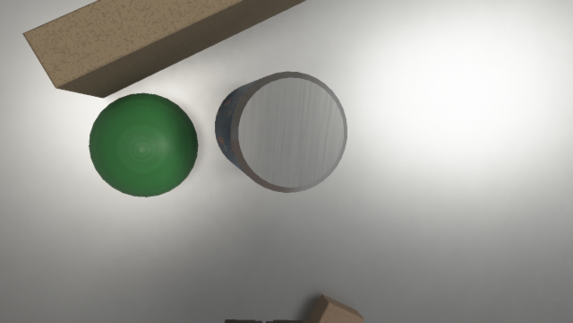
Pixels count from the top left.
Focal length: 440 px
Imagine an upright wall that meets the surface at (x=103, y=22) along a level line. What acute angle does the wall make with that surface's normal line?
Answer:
~0 deg
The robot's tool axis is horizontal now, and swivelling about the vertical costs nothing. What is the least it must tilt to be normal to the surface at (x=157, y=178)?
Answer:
~53 deg
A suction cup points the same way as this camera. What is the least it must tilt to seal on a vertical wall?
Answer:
~74 deg
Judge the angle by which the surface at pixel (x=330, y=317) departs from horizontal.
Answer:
~0 deg
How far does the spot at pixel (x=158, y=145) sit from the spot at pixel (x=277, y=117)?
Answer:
~0.082 m
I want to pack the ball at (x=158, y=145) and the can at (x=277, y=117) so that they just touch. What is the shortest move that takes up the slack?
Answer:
~0.016 m
